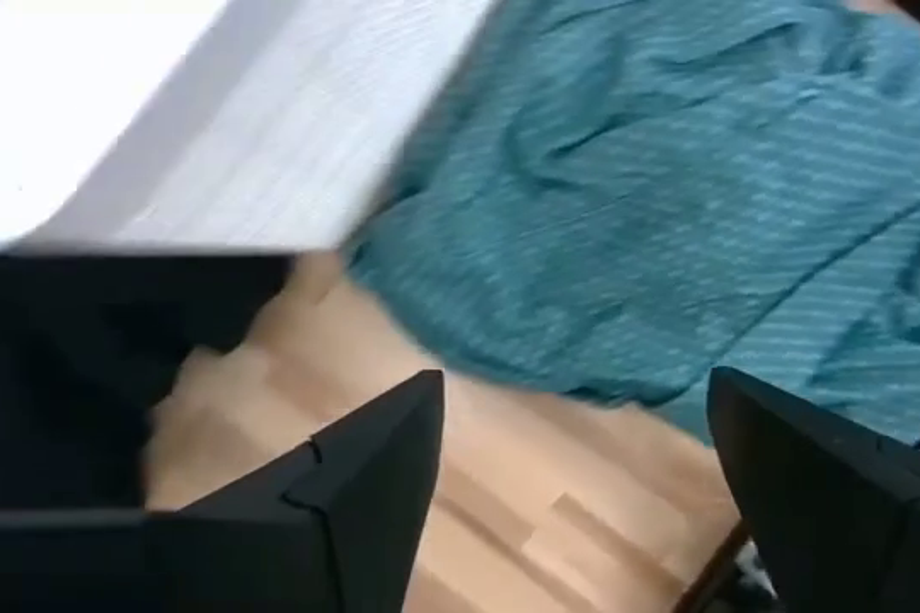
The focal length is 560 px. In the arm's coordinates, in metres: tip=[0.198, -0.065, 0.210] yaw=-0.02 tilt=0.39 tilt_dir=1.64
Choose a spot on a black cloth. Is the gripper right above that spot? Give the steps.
Black cloth: pixel (103, 317)
Spot straight below the gripper: (571, 350)
Offset right in the image ~ -0.225 m
Offset up in the image ~ 0.016 m
Image right, in the arm's axes = (cos(yaw), sin(yaw)) = (cos(-0.02), sin(-0.02)) = (1.000, -0.020)
Image up, in the arm's axes = (-sin(yaw), cos(yaw)) = (0.020, 1.000)
Move = offset right * image right + offset up * image up = -0.225 * (1.000, -0.020) + 0.016 * (0.020, 1.000) = (-0.225, 0.021) m
Target = tip + move = (0.198, -0.065) + (-0.225, 0.021) = (-0.027, -0.044) m
Length of the move = sqrt((-0.225)**2 + 0.021**2) = 0.226 m
Lined up (within 0.02 m)? 0.226 >= 0.02, so no
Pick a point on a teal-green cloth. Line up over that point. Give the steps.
Teal-green cloth: pixel (682, 205)
Spot straight below the gripper: (571, 350)
Offset right in the image ~ 0.058 m
Offset up in the image ~ 0.077 m
Image right, in the arm's axes = (cos(yaw), sin(yaw)) = (cos(-0.02), sin(-0.02)) = (1.000, -0.020)
Image up, in the arm's axes = (-sin(yaw), cos(yaw)) = (0.020, 1.000)
Move = offset right * image right + offset up * image up = 0.058 * (1.000, -0.020) + 0.077 * (0.020, 1.000) = (0.060, 0.076) m
Target = tip + move = (0.198, -0.065) + (0.060, 0.076) = (0.258, 0.011) m
Length of the move = sqrt(0.060**2 + 0.076**2) = 0.097 m
Lined up before moving (within 0.02 m)? 0.097 >= 0.02, so no
